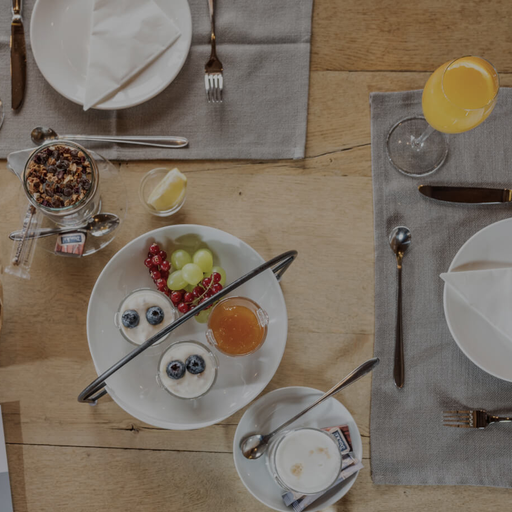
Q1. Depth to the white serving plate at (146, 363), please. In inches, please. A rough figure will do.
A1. 30

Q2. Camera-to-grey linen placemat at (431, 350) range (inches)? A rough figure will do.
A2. 31

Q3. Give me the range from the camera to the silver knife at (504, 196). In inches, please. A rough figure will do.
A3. 30

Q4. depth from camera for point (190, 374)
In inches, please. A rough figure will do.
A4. 29

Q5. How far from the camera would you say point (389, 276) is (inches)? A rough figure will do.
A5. 31

